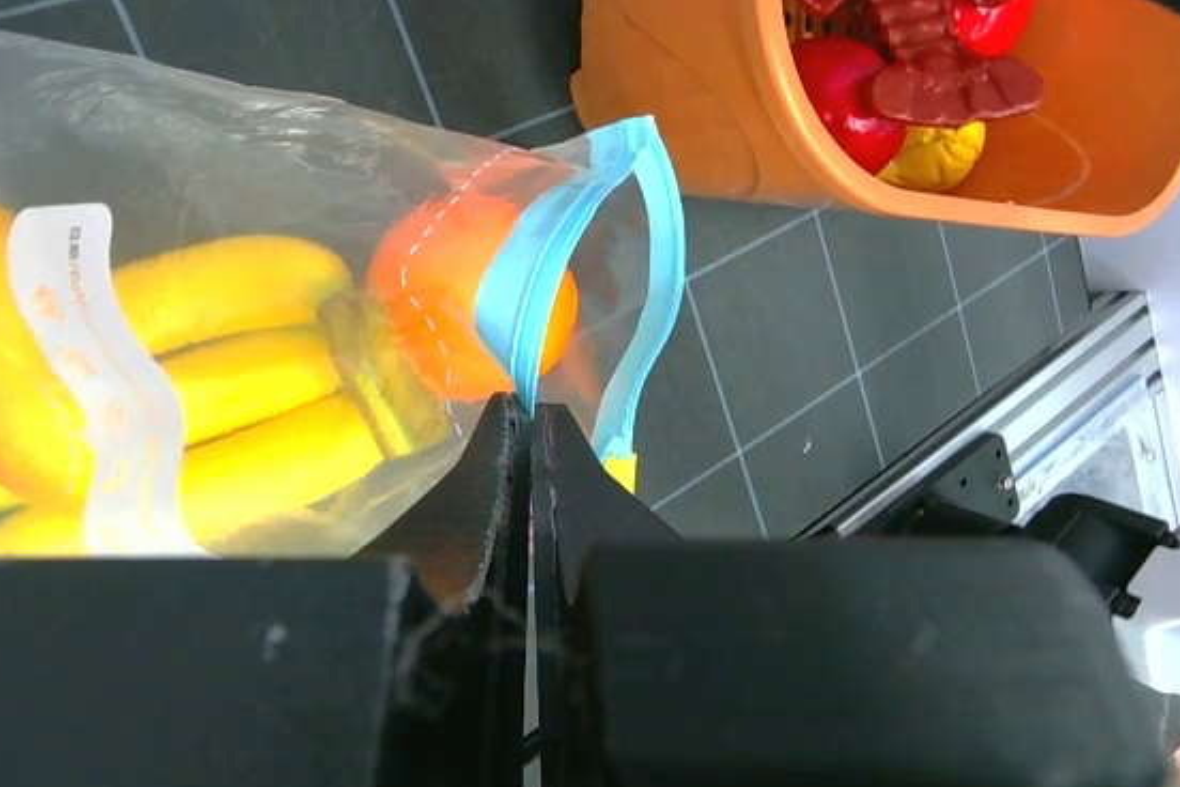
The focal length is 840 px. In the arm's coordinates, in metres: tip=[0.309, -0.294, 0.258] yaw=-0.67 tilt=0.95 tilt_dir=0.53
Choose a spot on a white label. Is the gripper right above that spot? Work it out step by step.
White label: pixel (116, 381)
Where the gripper would land: (324, 357)
Offset right in the image ≈ -0.064 m
Offset up in the image ≈ -0.005 m
Image right, in the arm's axes = (cos(yaw), sin(yaw)) = (cos(-0.67), sin(-0.67)) = (0.784, -0.621)
Image up, in the arm's axes = (-sin(yaw), cos(yaw)) = (0.621, 0.784)
Move = offset right × image right + offset up × image up = -0.064 × (0.784, -0.621) + (-0.005) × (0.621, 0.784) = (-0.053, 0.036) m
New position = tip + move = (0.309, -0.294) + (-0.053, 0.036) = (0.256, -0.258) m
Distance to move = √((-0.053)² + 0.036²) = 0.064 m
Lined up (within 0.02 m)? 0.064 ≥ 0.02, so no
